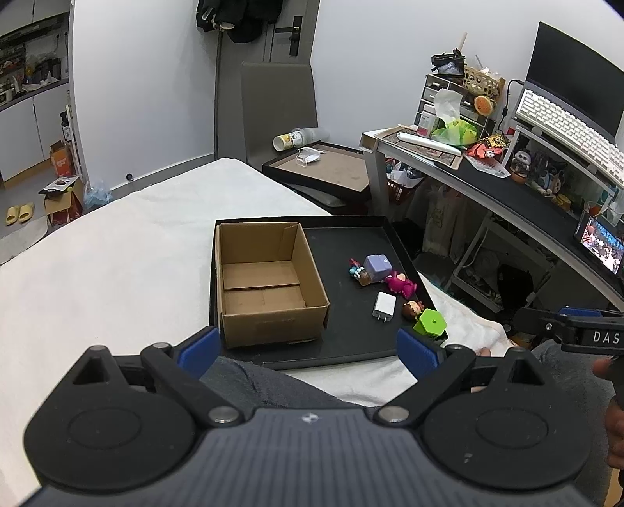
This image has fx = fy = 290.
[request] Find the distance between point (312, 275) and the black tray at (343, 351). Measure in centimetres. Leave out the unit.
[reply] 14.2
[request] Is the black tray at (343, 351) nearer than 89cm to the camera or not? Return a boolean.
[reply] true
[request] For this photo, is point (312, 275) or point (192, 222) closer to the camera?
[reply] point (312, 275)
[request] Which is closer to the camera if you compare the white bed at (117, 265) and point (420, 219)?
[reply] white bed at (117, 265)
